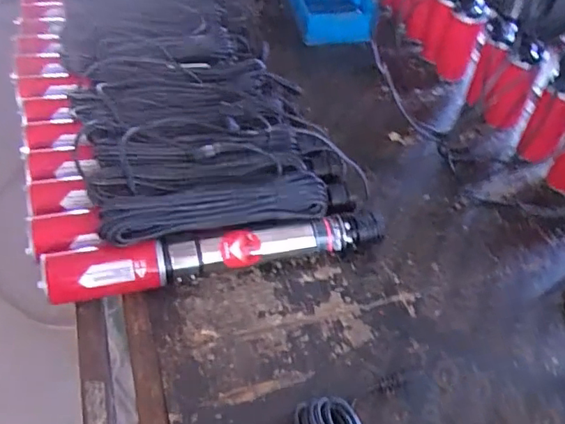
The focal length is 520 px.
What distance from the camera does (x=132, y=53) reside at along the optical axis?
3.206ft

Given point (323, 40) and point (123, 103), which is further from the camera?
point (323, 40)

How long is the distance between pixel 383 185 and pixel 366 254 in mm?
177

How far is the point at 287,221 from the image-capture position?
0.831 metres

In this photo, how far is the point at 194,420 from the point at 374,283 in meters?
0.354

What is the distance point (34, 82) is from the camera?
1016 millimetres

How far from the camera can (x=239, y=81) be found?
3.337ft

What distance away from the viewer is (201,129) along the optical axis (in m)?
0.903

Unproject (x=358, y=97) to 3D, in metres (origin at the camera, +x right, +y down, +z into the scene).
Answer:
(0.182, -0.274, 1.238)

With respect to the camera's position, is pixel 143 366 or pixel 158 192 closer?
pixel 143 366

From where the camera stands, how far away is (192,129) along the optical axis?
0.901m

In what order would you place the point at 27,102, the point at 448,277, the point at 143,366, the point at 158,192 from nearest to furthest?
the point at 143,366
the point at 158,192
the point at 448,277
the point at 27,102

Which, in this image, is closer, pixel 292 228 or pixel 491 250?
pixel 292 228

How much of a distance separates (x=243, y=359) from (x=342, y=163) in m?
0.412

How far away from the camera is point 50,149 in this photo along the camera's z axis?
903mm

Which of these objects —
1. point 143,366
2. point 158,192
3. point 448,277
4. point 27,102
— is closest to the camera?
point 143,366

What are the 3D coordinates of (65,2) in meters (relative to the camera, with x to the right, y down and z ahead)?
(-0.513, -0.497, 1.227)

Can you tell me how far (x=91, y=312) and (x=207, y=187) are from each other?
252 millimetres

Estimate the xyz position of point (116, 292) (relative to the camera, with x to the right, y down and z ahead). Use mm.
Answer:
(-242, 117, 753)

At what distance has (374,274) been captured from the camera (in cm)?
85.9

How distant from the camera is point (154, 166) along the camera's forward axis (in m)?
0.836

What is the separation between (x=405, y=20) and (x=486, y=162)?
0.541 meters

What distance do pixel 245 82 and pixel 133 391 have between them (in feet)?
1.979
